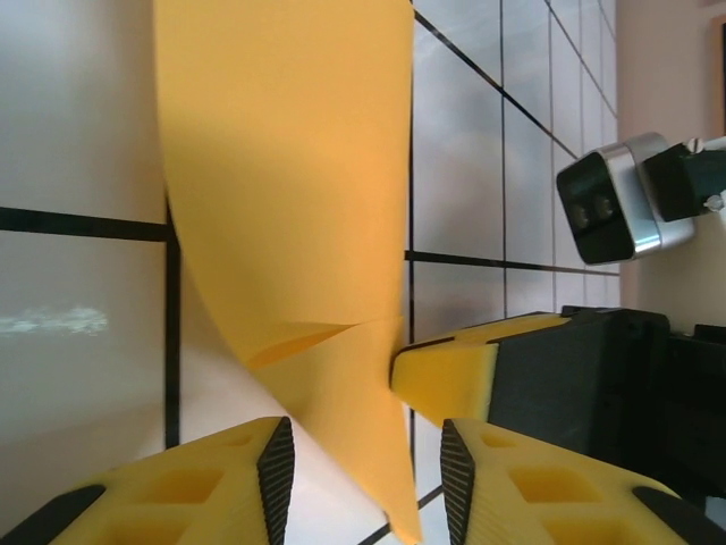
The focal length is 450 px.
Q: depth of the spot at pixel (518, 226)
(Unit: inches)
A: Around 10.9 inches.
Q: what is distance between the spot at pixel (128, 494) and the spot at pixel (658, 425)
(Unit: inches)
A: Straight line: 5.8 inches.
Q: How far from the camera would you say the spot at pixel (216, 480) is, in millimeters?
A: Roughly 71 millimeters from the viewpoint.
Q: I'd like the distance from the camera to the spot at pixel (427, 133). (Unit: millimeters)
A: 190 millimeters.
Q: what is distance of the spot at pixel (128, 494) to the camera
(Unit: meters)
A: Maybe 0.063 meters.
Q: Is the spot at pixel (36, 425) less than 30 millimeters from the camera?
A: no
